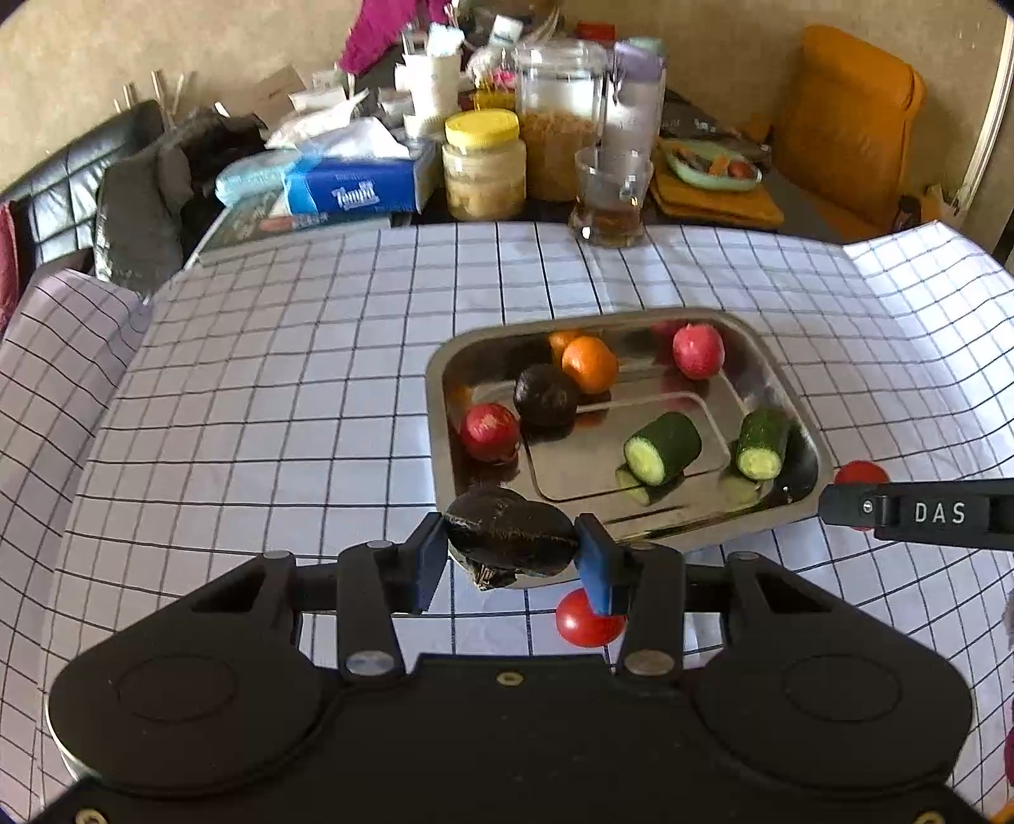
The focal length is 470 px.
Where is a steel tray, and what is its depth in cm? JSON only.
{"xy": [568, 473], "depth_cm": 30.2}
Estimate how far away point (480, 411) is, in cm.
28.8
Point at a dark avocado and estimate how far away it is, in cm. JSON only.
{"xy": [547, 396], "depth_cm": 30.8}
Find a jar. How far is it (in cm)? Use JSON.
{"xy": [483, 153], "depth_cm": 41.9}
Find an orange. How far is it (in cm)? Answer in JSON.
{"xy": [589, 362], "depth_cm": 31.6}
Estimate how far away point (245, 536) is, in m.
0.269
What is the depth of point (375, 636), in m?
0.066
